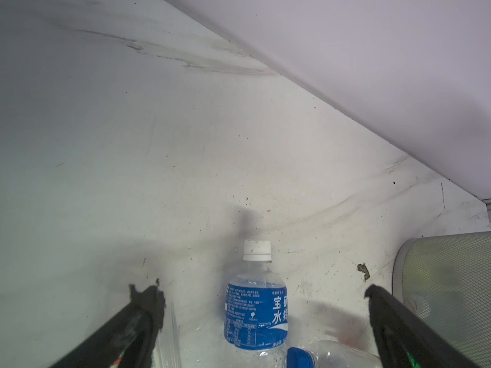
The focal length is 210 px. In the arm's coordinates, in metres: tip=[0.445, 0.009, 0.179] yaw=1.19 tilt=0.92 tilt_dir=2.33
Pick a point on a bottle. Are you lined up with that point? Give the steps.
Bottle: pixel (257, 307)
Spot straight below the gripper: (200, 276)
Offset right in the picture ≈ 0.042 m
Offset up in the picture ≈ -0.023 m
Picture right, in the arm's axes = (cos(yaw), sin(yaw)) = (cos(1.19), sin(1.19)) = (0.372, 0.928)
Picture up, in the arm's axes = (-sin(yaw), cos(yaw)) = (-0.928, 0.372)
Move = offset right × picture right + offset up × picture up = 0.042 × (0.372, 0.928) + (-0.023) × (-0.928, 0.372) = (0.037, 0.030) m
New position = tip + move = (0.445, 0.009) + (0.037, 0.030) = (0.482, 0.039) m
Distance to move = √(0.037² + 0.030²) = 0.048 m
Lined up (within 0.02 m)? 0.048 ≥ 0.02, so no
